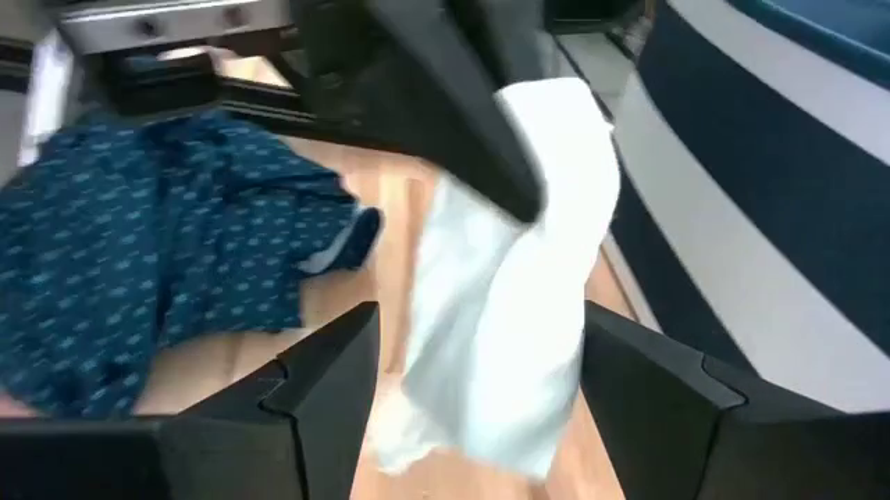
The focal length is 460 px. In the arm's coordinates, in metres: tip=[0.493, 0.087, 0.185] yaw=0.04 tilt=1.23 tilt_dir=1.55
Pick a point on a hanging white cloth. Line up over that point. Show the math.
Hanging white cloth: pixel (536, 278)
Spot straight below the gripper: (485, 325)
Gap right in the image: about 0.005 m
Gap up in the image: about -0.005 m, after correcting for the viewing angle (in raw pixels, the point is above the landing spot)
Image right, in the arm's axes = (cos(yaw), sin(yaw)) = (cos(0.04), sin(0.04)) = (0.999, 0.040)
Image up, in the arm's axes = (-sin(yaw), cos(yaw)) = (-0.040, 0.999)
Move = gap right * image right + gap up * image up = 0.005 * (0.999, 0.040) + (-0.005) * (-0.040, 0.999) = (0.005, -0.005) m
New position = tip + move = (0.493, 0.087) + (0.005, -0.005) = (0.498, 0.082) m
Length of the move = sqrt(0.005^2 + (-0.005)^2) = 0.007 m
Lined up before moving (within 0.02 m)? 0.007 < 0.02, so yes
